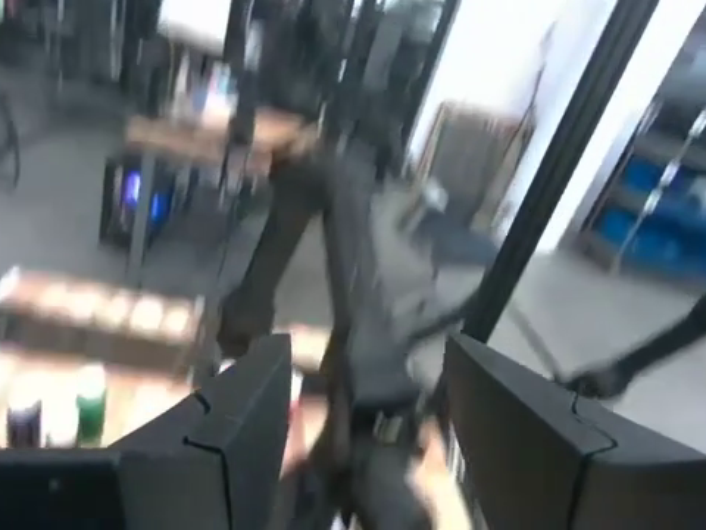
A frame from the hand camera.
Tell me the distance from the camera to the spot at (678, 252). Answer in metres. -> 4.77 meters.
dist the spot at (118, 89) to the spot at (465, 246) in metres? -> 3.52 meters.
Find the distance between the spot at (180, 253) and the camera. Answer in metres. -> 2.41 meters.
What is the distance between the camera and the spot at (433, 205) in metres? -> 2.38 meters.
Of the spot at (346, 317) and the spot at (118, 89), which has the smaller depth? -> The spot at (346, 317).
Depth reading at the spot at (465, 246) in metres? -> 2.61 meters.
